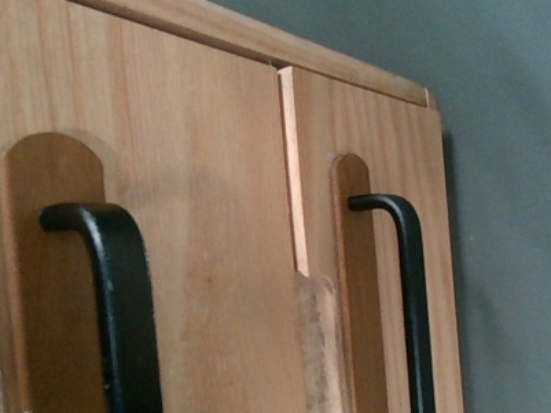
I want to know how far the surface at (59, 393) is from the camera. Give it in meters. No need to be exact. Around 0.15 m.
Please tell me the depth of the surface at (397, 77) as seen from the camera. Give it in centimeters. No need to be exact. It's roughly 33 cm from the lens.
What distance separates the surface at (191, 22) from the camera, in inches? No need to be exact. Estimated at 8 in.
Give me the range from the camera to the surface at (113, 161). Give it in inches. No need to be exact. I'd say 7 in.
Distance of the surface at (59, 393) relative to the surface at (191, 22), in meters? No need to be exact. Just about 0.14 m.
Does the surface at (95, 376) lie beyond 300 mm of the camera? No
